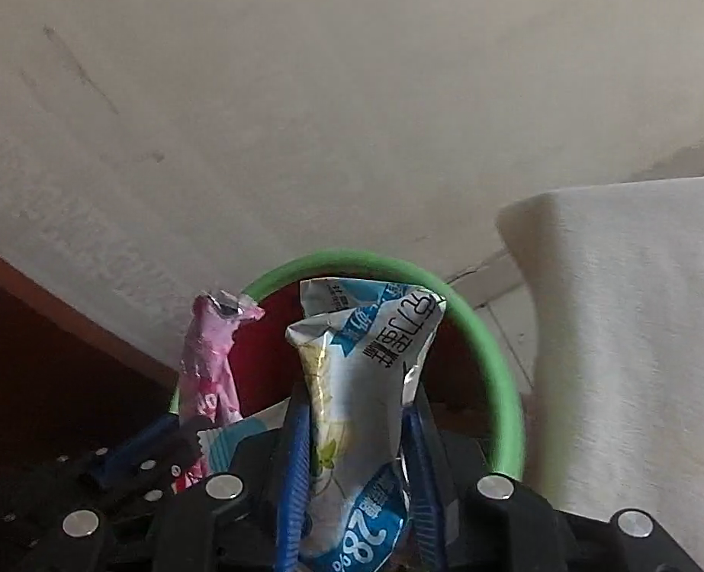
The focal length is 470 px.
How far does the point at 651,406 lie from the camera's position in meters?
0.211

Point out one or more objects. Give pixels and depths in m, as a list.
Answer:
- pink wrapper (207, 374): 0.201 m

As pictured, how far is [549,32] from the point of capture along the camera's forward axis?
43.4 cm

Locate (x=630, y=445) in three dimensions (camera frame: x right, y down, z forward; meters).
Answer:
(0.148, 0.085, 0.207)

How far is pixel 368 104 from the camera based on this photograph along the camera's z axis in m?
0.457

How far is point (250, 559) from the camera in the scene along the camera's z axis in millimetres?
66

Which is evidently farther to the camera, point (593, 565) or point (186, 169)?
point (186, 169)

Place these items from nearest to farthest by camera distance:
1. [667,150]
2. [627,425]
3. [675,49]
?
[627,425]
[675,49]
[667,150]

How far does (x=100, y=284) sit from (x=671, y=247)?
1.950 ft

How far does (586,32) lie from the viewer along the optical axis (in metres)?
0.442

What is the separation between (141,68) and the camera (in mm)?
357

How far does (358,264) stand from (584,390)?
0.515 ft

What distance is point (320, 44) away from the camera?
15.44 inches

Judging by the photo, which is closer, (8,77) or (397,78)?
(8,77)

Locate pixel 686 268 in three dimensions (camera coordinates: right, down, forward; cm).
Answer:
(20.7, -1.1, 23.6)

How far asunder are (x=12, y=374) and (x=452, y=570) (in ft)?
1.836

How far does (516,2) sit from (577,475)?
1.439ft

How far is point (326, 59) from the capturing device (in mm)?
406
